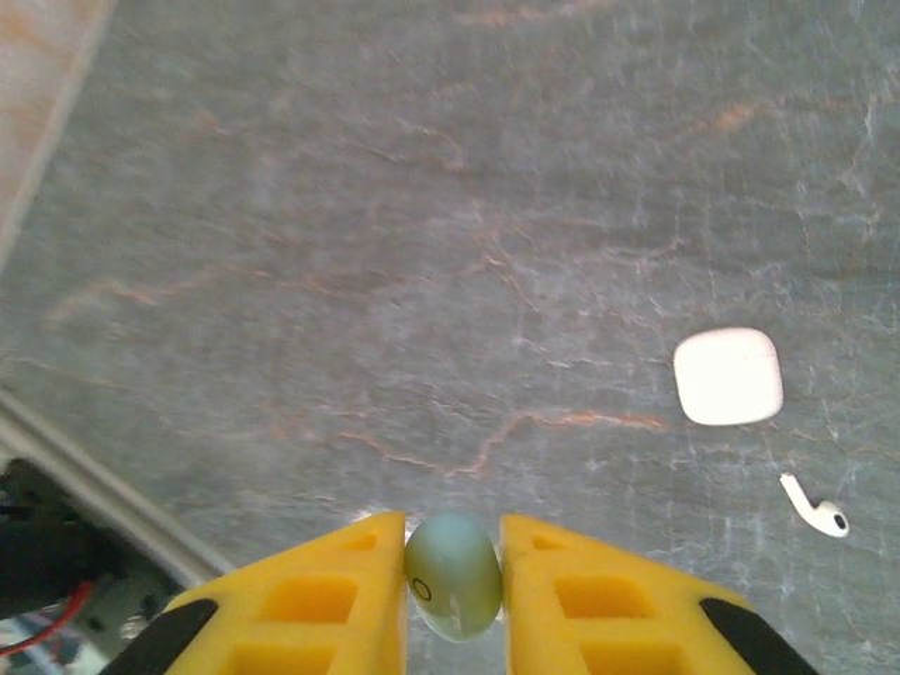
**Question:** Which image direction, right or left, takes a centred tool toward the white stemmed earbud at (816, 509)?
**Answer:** right

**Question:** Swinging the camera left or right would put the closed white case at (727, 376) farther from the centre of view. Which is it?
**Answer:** left

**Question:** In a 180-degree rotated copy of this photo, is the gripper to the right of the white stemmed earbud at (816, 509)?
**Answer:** yes

